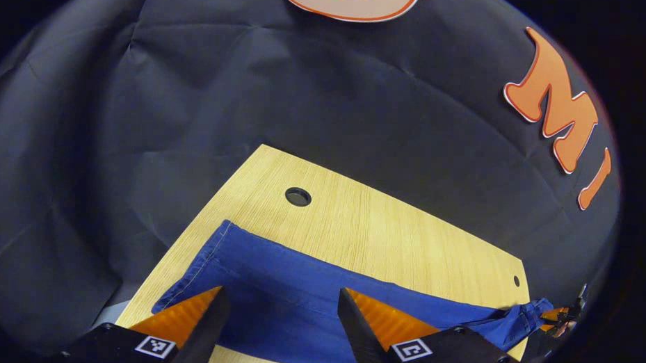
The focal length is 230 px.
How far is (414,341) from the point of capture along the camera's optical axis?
2.70 inches

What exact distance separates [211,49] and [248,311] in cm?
53.3

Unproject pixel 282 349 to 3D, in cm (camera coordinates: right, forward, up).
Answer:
(-4.2, 20.8, -24.6)

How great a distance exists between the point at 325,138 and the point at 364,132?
3.43 inches

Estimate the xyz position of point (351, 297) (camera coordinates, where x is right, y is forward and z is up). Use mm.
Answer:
(22, 132, -88)

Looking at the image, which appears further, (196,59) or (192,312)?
(196,59)

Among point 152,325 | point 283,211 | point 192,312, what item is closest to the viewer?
point 152,325

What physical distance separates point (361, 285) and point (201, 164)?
0.519 meters

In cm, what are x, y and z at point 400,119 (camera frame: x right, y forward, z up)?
(14.8, 38.9, 13.2)

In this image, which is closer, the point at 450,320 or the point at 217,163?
the point at 450,320

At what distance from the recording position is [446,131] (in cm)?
37.2

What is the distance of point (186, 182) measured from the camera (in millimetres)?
560

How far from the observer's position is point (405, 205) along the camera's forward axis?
583 millimetres

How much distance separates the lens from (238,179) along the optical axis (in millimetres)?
444

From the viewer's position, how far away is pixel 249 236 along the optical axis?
334 millimetres

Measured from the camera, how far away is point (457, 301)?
0.383 m

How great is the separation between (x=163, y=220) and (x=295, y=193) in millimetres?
498

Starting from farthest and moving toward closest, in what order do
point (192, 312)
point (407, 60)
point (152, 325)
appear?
point (407, 60) → point (192, 312) → point (152, 325)

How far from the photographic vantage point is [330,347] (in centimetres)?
23.0

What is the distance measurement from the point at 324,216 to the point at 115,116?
56.8cm

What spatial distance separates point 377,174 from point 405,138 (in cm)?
12.9

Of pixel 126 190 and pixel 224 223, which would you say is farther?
pixel 126 190

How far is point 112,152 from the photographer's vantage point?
14.93 inches
